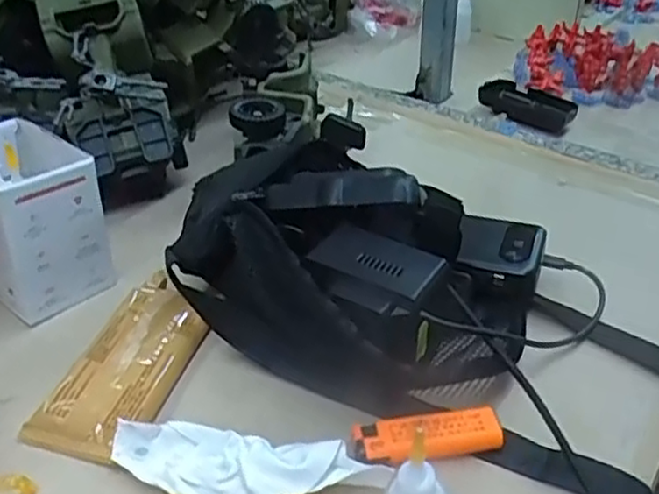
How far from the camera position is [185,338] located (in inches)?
17.17

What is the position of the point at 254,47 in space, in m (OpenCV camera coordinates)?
(-0.072, -0.193, 0.681)

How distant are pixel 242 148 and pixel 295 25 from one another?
1.429 feet

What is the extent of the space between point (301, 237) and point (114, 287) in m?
0.144

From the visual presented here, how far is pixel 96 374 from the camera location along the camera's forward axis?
1.354ft

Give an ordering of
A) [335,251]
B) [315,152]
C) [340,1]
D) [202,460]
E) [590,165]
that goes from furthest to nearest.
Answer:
[340,1]
[590,165]
[315,152]
[335,251]
[202,460]

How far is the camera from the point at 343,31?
106.6 cm

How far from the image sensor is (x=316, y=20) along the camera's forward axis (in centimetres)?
97.5

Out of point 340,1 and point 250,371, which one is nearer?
point 250,371

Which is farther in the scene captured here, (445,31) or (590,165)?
(445,31)

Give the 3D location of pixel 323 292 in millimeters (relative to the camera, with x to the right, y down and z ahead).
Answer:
(-3, 26, 393)

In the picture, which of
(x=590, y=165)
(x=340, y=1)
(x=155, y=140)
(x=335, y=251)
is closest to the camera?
(x=335, y=251)

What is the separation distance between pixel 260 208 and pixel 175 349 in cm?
10.1

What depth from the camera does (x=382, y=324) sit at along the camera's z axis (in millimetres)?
379

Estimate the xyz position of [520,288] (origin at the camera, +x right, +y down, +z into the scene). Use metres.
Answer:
(0.128, 0.028, 0.462)

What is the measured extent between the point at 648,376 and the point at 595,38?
621 mm

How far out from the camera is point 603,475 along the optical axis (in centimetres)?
36.8

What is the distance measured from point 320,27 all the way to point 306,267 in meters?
0.657

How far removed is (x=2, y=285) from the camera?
0.477 meters

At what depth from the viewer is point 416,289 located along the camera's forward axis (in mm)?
384

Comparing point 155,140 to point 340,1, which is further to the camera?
point 340,1

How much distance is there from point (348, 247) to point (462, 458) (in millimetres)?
135

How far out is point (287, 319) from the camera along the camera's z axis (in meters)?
0.417
